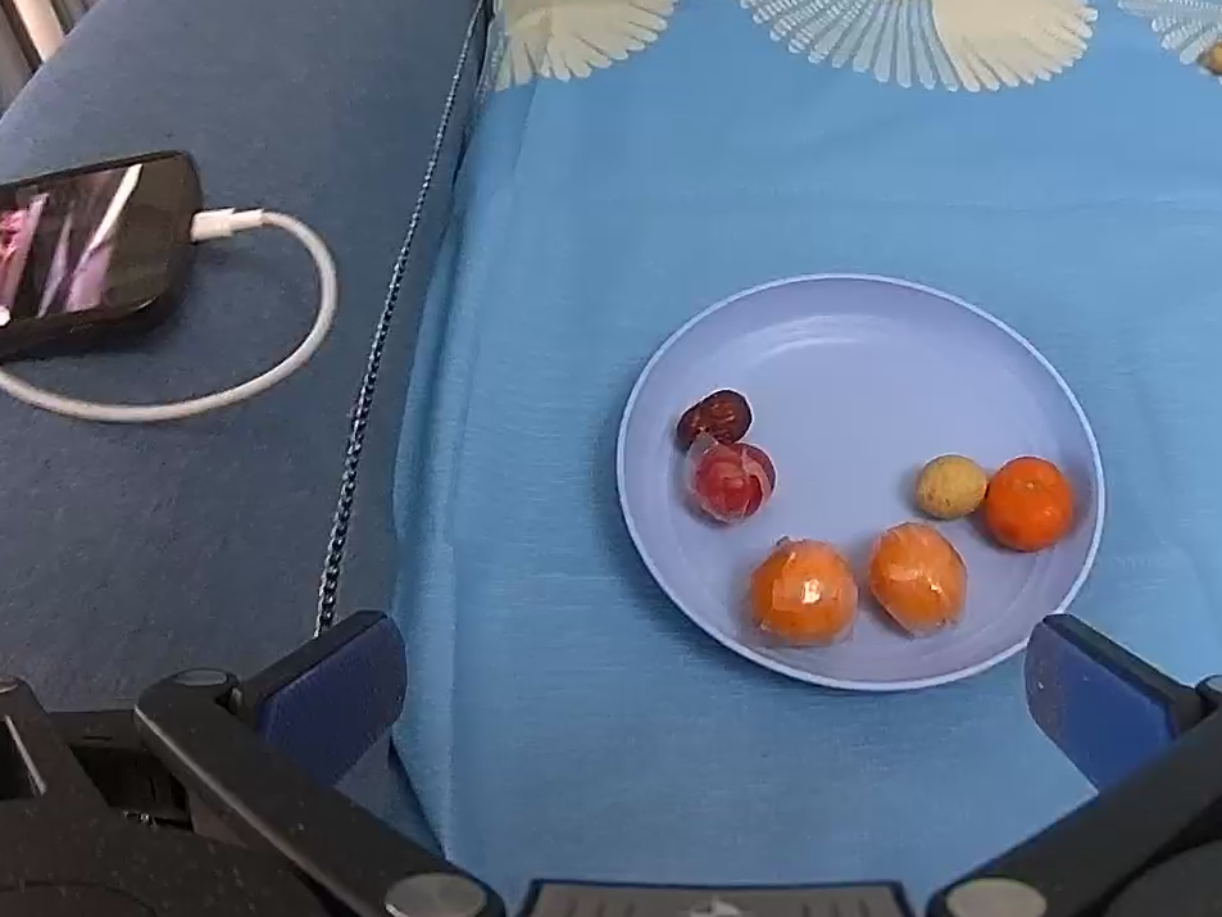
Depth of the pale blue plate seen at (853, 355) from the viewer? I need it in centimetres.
43.3 cm

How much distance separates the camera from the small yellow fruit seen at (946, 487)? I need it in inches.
14.8 in

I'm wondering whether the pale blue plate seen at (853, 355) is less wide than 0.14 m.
no

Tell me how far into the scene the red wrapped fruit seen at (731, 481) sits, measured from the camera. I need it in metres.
0.369 m

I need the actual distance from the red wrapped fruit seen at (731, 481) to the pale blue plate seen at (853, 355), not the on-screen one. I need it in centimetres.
10.0 cm

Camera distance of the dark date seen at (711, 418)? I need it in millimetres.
396 mm

